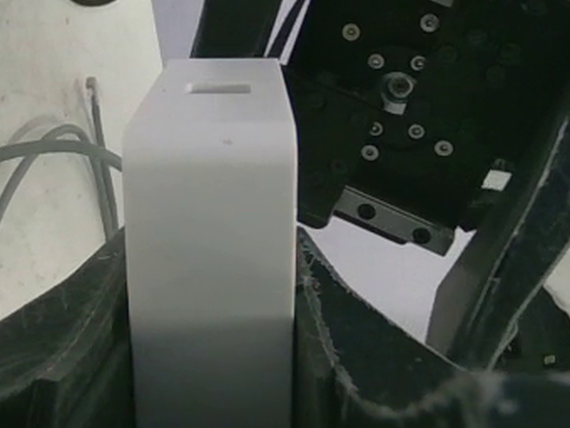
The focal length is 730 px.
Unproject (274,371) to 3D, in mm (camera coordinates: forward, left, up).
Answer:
(101, 2, -21)

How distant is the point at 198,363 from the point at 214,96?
0.04m

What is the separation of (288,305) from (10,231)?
405 mm

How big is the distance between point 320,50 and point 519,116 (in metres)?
0.06

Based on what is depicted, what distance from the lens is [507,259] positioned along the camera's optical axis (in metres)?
0.19

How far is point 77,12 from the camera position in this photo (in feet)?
1.87

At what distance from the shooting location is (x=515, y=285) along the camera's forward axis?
0.619ft

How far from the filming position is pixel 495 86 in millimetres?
212

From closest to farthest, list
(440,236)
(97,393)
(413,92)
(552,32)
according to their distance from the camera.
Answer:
(97,393)
(552,32)
(413,92)
(440,236)

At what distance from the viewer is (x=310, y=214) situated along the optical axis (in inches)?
9.67

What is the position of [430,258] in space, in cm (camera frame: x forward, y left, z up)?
(93.6, -18.2, -5.4)

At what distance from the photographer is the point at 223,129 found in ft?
0.31

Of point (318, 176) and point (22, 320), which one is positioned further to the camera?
point (318, 176)

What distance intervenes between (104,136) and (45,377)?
1.890 feet

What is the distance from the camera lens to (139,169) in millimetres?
90

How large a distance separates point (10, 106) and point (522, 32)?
360 millimetres

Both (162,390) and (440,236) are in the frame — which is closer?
(162,390)

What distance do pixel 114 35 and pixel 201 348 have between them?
596 mm

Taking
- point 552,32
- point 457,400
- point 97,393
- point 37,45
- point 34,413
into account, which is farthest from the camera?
point 37,45

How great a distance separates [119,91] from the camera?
0.66 m

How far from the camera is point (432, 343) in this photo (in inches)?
8.18

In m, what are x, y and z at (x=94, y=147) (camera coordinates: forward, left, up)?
(0.595, 0.160, 0.056)

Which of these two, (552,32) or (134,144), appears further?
(552,32)
